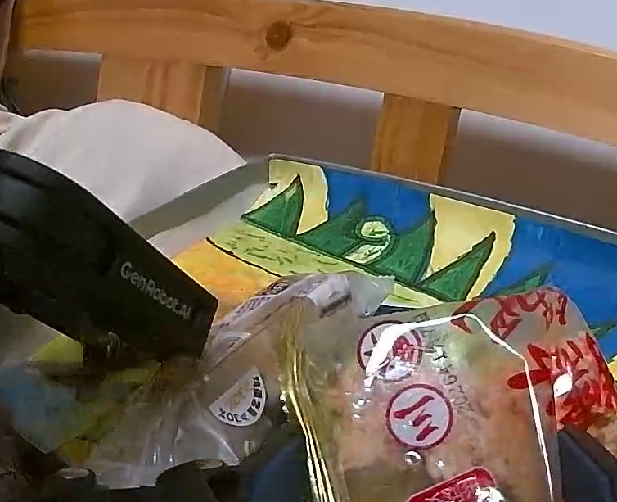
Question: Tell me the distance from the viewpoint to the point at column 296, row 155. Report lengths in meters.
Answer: 0.426 meters.

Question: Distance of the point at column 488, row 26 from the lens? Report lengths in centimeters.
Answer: 34.0 centimeters.

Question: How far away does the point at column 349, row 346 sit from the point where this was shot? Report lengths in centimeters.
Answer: 14.5 centimeters.

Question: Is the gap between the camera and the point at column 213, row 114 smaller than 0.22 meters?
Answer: No.

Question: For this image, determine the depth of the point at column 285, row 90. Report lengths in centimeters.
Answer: 41.8 centimeters.

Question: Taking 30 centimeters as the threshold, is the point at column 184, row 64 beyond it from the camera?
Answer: Yes.

